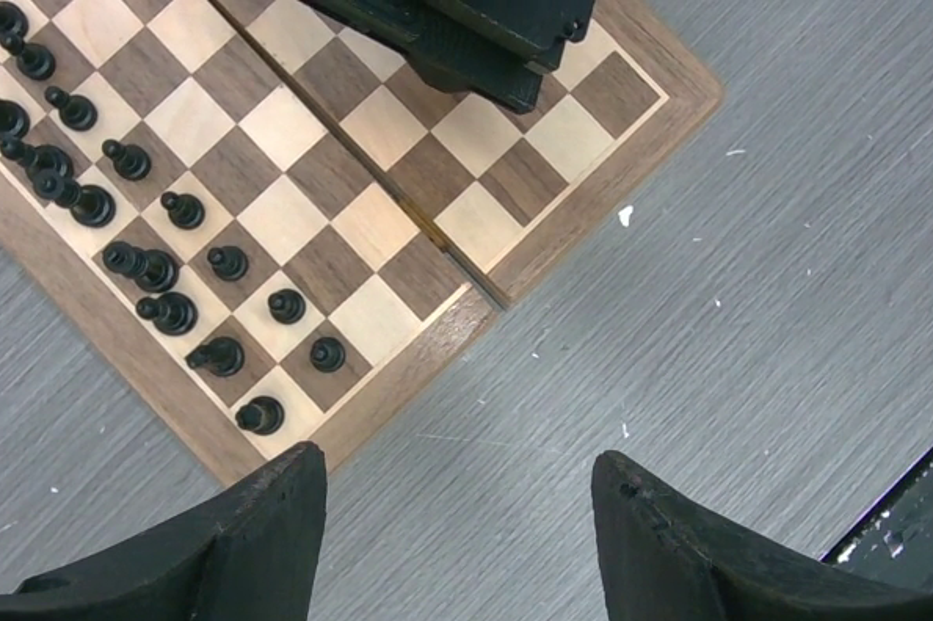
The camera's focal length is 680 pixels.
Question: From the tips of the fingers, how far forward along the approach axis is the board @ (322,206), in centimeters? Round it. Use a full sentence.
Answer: To be level with the board @ (322,206), the gripper must still advance 17 cm.

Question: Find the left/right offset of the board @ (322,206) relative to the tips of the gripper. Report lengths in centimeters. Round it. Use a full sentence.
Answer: Measured left/right from the fingertips, the board @ (322,206) sits 6 cm left.

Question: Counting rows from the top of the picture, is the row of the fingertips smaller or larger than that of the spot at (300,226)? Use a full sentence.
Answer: The row number is larger for the fingertips.

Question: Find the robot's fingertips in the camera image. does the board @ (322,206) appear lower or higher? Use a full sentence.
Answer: The board @ (322,206) is higher in the camera image.

